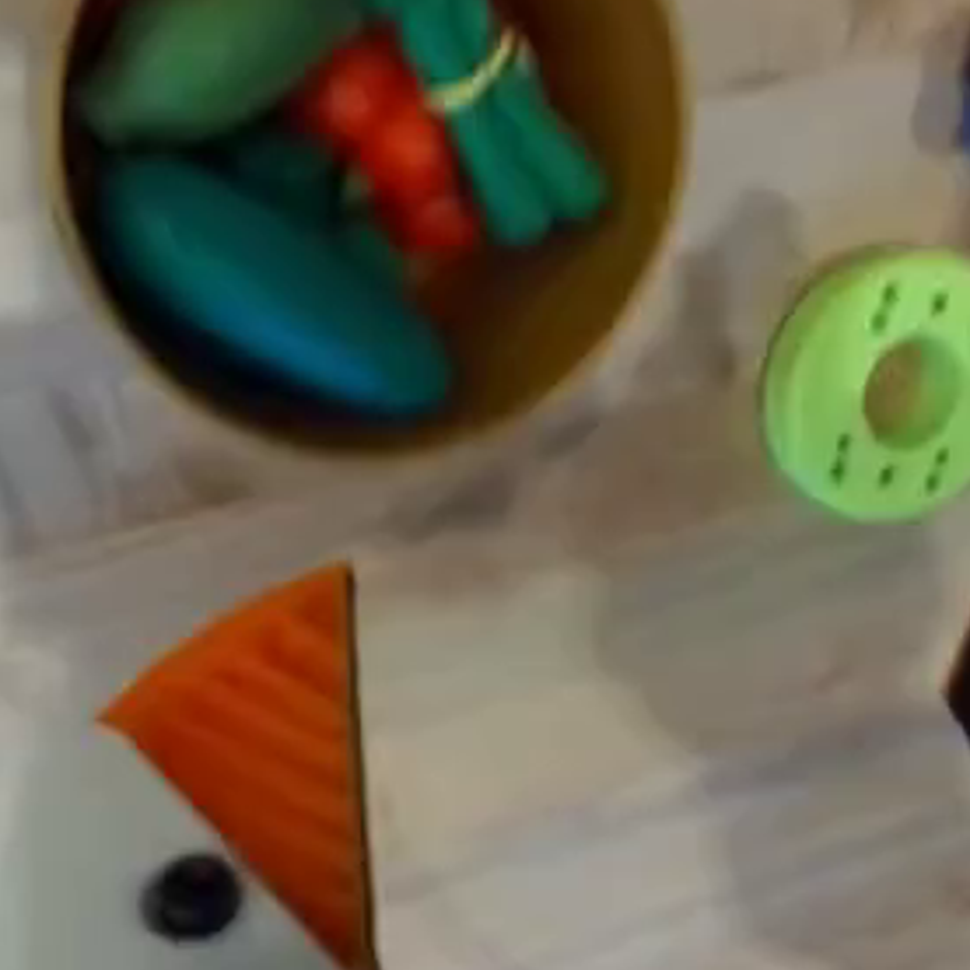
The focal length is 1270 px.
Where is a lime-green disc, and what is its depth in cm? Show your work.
Location: (894, 365)
Edges: (894, 253), (894, 520)
Apparent size = 520 − 253 = 267 px
Actual size ≈ 8.7 cm
Distance = focal length × actual size ÷ apparent size = 1270 × 8.7 ÷ 267 = 41.4 cm
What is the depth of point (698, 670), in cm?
44.8
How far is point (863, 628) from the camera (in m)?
0.461
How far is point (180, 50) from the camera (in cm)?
25.9
